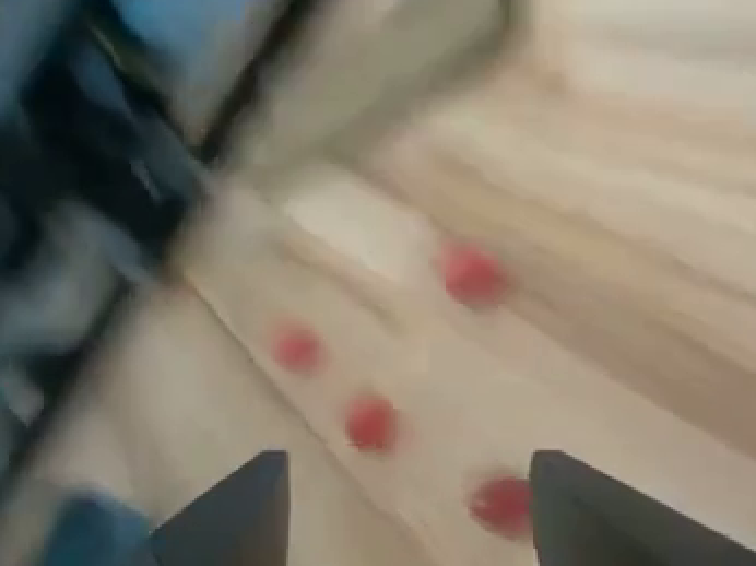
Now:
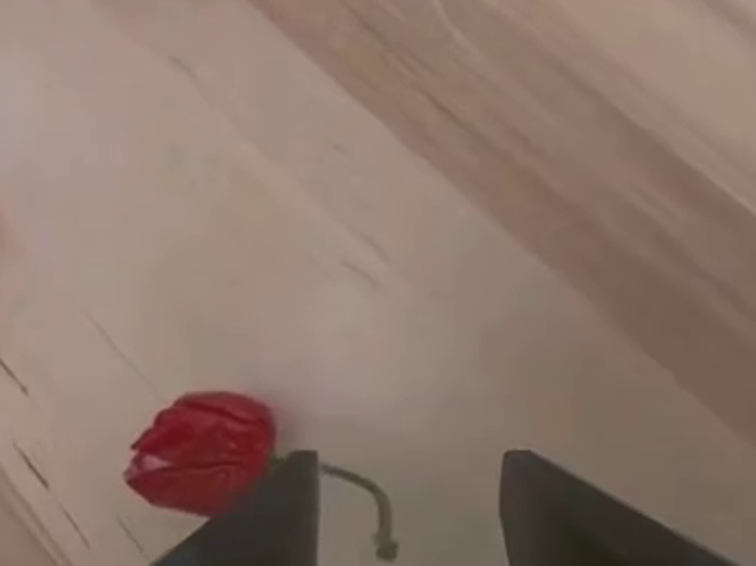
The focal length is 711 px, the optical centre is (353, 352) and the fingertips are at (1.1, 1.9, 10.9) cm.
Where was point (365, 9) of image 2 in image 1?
[578, 321]
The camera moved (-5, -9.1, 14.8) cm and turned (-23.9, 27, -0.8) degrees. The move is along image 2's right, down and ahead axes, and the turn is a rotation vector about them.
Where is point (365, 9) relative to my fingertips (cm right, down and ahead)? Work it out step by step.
In image 1: (578, 321)
Lens distortion: small
With the camera's turn undone = (578, 321) rotated by (23.9, -27, 0.8) degrees = (238, 2)
Parallax in x = 238 - 365 = -127 px
Pixels from centre = 238 - 353 = -115 px
Depth = (focal length × move right - pixels from centre × move ahead) / parallax = (711 × (-5) - (-115) × 14.8) / (-127) = (-3555 - (-1702)) / (-127) = -1853 / (-127) = 14.6 cm
Right of the camera = (x - centre x) × depth / focal length = (365 - 353) × 14.6 / 711 = 0.2 cm
Down from the camera = (y - centre y) × depth / focal length = (9 - 352) × 14.6 / 711 = -7.0 cm
From the fingertips = (right, down, depth) - fingertips = (0.2, -7.0, 14.6) - (1.1, 1.9, 10.9) = (-0.9, -8.9, 3.7) cm
Would the fingertips close on that exact spot? no
